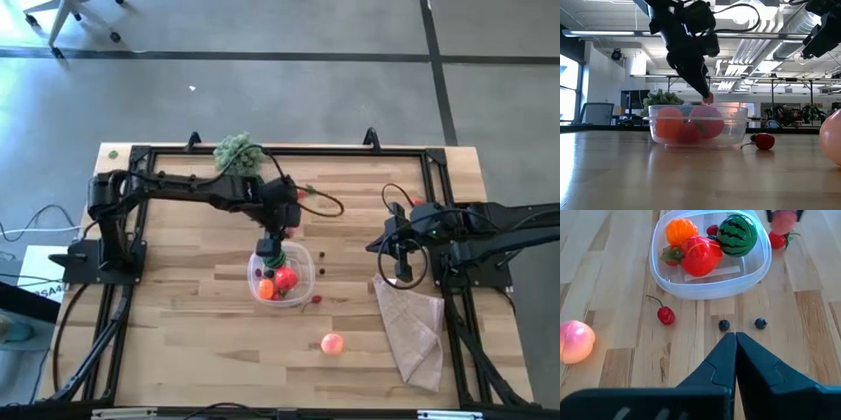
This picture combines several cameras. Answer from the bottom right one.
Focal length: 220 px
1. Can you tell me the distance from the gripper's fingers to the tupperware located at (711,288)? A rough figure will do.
The tupperware located at (711,288) is located 20 cm from the end effector's fingertips.
